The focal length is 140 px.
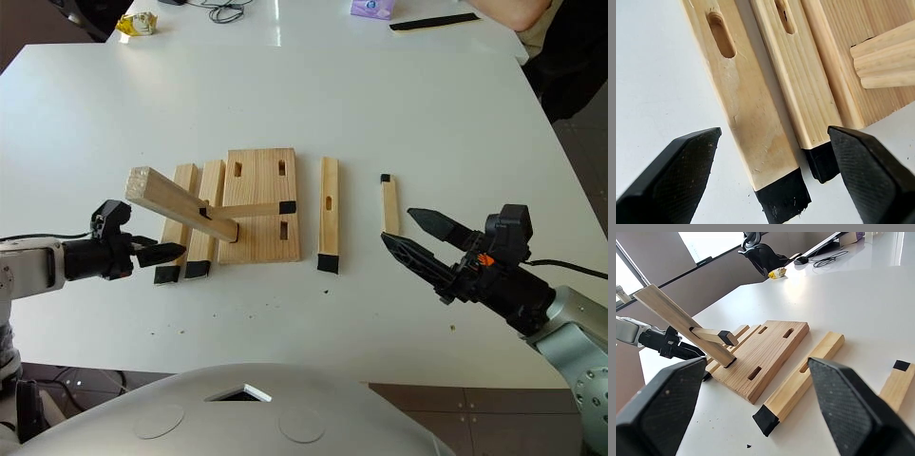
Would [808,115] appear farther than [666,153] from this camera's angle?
Yes

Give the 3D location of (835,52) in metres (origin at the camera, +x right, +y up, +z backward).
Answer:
(0.054, 0.057, -0.118)

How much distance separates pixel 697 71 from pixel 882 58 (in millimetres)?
134

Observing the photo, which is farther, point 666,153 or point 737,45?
point 737,45

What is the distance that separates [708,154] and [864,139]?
82mm

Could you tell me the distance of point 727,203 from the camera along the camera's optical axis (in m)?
0.107

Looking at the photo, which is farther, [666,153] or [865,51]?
[865,51]

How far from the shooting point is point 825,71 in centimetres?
12.9

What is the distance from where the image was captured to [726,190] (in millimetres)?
108

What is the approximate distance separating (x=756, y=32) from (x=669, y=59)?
0.235ft

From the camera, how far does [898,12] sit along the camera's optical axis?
0.146 meters

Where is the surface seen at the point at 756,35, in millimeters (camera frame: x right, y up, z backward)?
(-11, 74, -122)

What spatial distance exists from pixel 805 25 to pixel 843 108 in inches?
3.03

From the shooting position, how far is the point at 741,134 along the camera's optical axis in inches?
3.91

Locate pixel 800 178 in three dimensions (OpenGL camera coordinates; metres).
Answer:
(0.025, -0.046, -0.114)

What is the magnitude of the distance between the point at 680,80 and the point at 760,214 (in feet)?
0.400

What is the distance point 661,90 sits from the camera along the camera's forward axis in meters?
0.102

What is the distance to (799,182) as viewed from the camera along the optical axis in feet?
0.371

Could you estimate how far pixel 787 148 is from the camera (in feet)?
0.355

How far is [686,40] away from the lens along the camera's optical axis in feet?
0.362

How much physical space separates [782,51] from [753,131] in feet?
0.215
